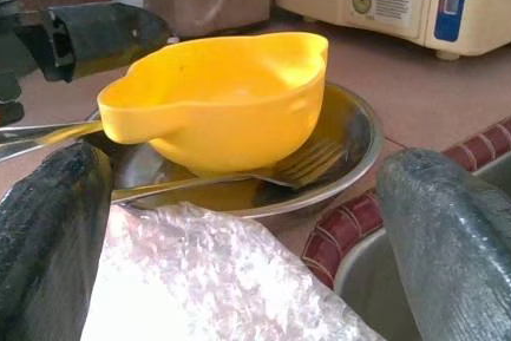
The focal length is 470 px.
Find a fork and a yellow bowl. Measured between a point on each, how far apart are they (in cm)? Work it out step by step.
Fork: pixel (319, 155), depth ≈ 25.8 cm
Yellow bowl: pixel (229, 104), depth ≈ 21.2 cm
Offset across the image ≈ 5.5 cm
Depth offset = 25.8 - 21.2 = 4.6 cm
Straight-line distance = √(offset across the image² + depth offset²) = √(5.5² + 4.6²) = 7.2 cm
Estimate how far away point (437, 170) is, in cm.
8.2
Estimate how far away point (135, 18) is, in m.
0.230
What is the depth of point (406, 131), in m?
0.297
